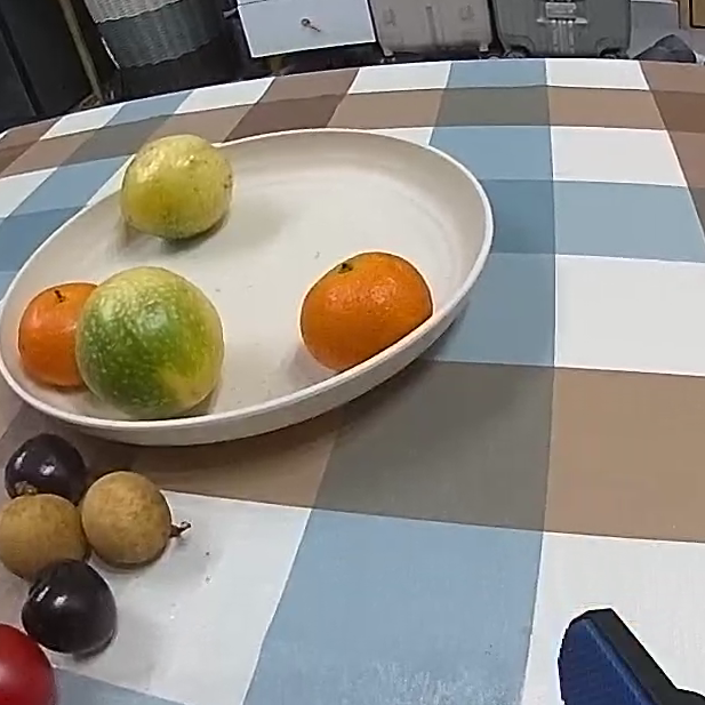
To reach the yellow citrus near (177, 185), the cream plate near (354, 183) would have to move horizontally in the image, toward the left.
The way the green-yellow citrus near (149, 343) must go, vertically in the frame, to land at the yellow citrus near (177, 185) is up.
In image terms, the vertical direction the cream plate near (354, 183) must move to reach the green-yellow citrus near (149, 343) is down.
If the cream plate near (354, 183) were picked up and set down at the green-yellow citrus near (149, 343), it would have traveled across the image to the left.
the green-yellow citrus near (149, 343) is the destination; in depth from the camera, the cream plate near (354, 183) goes closer
